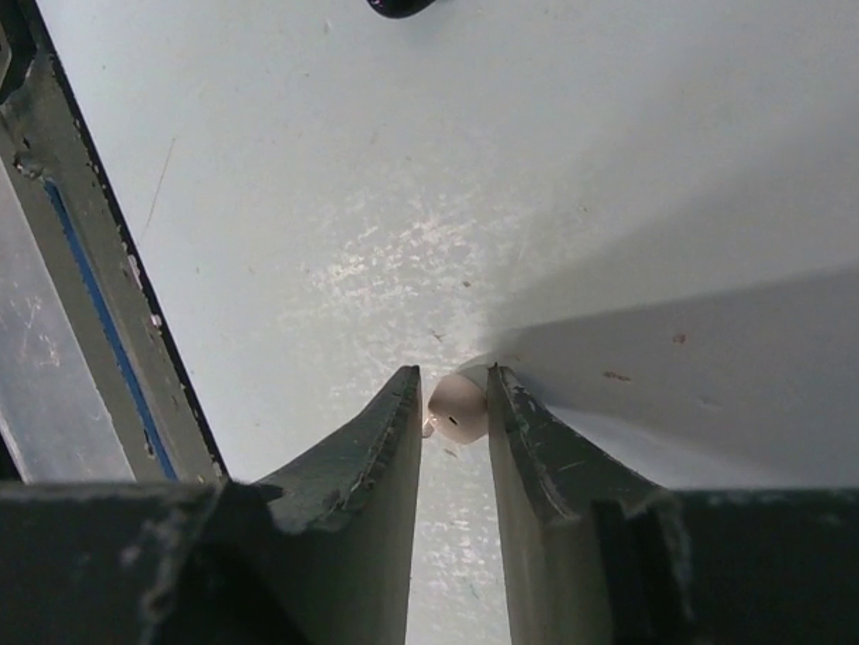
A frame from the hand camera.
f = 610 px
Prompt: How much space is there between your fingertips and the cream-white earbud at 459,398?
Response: 0.7 cm.

